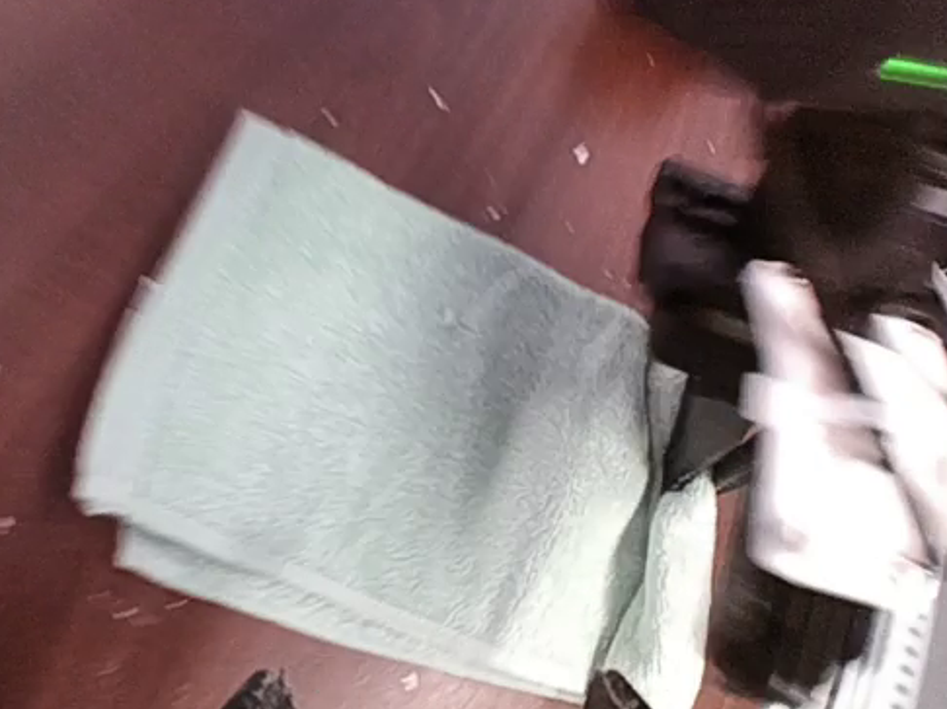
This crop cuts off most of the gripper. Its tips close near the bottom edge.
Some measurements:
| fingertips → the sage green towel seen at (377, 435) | 11.7cm |
